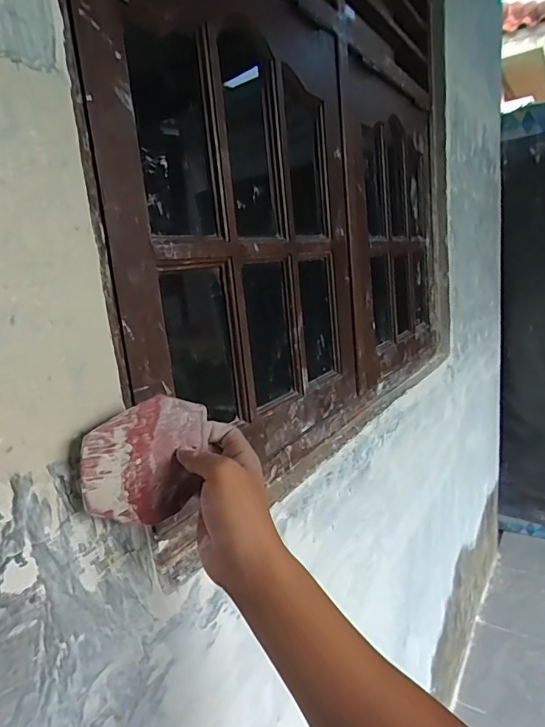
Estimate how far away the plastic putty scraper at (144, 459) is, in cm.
36.2
